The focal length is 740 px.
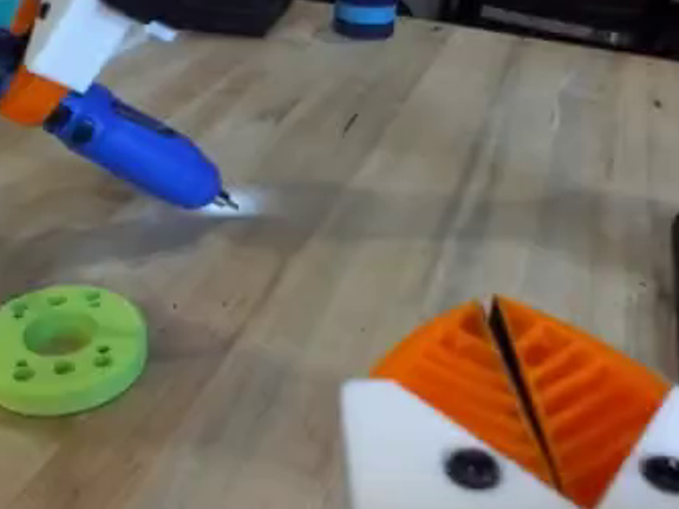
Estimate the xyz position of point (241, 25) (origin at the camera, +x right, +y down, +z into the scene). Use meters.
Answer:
(-0.112, -0.260, 0.849)

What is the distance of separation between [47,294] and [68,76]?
12.2 cm

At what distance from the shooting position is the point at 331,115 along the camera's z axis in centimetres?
69.6

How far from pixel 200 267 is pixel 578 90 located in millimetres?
491

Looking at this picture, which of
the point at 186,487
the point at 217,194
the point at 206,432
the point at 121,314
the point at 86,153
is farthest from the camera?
the point at 217,194

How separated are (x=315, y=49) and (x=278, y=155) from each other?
0.263 m

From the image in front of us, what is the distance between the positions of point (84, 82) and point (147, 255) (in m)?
0.135

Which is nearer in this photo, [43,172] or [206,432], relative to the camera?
[206,432]

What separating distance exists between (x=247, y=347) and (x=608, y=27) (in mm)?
1486

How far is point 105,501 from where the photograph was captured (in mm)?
329

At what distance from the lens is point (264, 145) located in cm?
63.4

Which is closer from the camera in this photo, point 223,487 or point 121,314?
point 223,487

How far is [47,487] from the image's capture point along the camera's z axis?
333 mm

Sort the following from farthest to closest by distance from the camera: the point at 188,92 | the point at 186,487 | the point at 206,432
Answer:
1. the point at 188,92
2. the point at 206,432
3. the point at 186,487

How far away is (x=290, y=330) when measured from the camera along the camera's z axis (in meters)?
0.437

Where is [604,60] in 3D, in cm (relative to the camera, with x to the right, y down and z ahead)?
(30.5, -22.4, 87.5)

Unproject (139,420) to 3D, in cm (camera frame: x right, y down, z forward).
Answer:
(-10.1, 8.4, 37.1)

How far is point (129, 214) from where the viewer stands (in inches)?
20.76

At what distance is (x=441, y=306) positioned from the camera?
46.7 cm

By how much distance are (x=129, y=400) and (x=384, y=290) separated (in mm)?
176

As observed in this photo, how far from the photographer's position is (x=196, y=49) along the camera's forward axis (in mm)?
811

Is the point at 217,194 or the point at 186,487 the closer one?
the point at 186,487

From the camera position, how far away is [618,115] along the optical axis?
744mm
